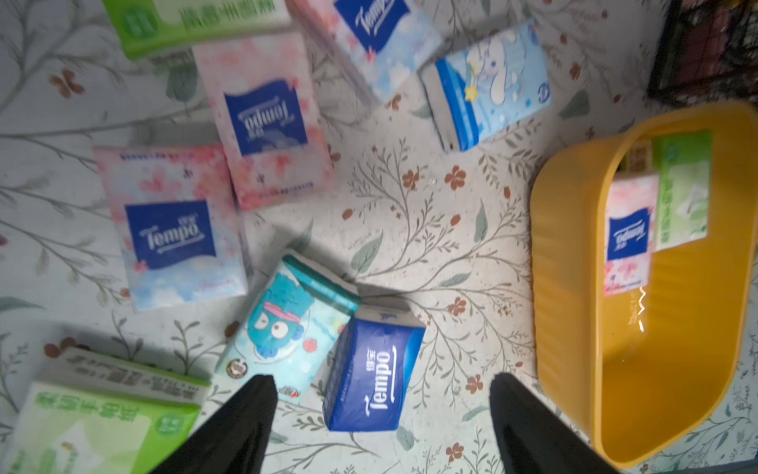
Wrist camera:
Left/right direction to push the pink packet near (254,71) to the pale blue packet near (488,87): right.
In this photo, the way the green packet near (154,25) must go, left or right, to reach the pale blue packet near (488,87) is right.
